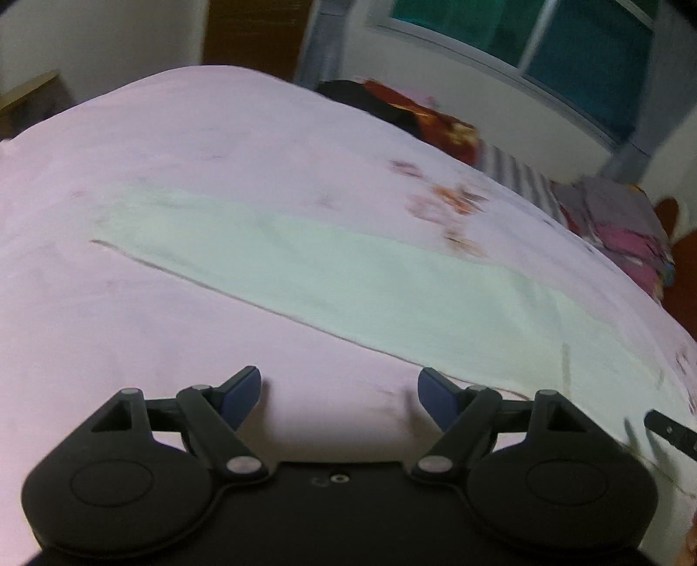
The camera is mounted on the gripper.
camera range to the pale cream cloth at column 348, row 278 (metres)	0.218
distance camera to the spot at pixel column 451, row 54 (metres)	1.270
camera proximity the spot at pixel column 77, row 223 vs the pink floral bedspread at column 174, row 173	spot at pixel column 77, row 223
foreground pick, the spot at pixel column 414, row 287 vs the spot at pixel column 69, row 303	spot at pixel column 69, row 303
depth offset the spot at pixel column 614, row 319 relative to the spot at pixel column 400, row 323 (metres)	0.085
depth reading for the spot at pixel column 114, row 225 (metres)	0.193
